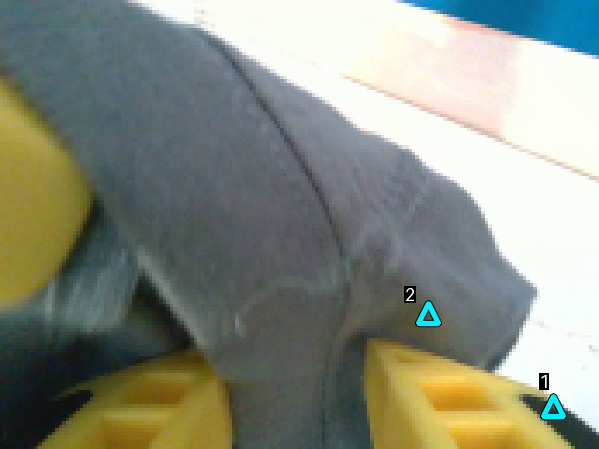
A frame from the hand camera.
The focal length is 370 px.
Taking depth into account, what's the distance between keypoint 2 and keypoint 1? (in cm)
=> 2.9 cm
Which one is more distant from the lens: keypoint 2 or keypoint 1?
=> keypoint 2
